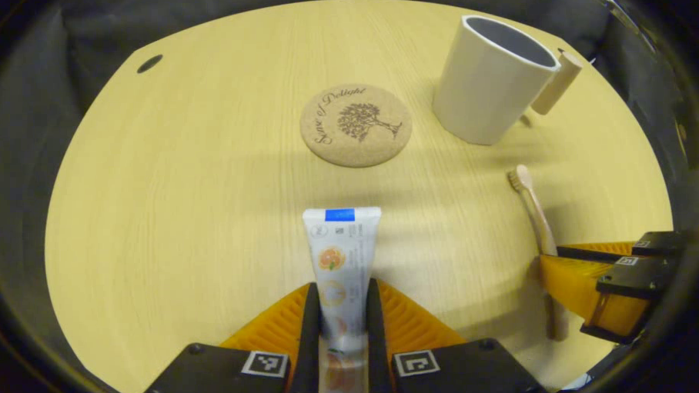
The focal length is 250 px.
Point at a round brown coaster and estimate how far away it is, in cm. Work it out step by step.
Location: (354, 117)
Edge pixels: (301, 125), (411, 125)
Size in pixels = 411 - 301 = 110 px
Physical size ≈ 9.8 cm
Distance from the camera = focal length · physical size / size in pixels = 250 · 9.8 / 110 = 22.3 cm
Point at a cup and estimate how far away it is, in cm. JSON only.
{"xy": [505, 76], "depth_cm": 12.2}
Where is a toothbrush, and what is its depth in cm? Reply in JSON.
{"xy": [522, 182], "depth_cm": 17.6}
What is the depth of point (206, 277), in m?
0.160
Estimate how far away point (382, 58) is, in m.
0.255
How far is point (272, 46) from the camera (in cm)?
27.4
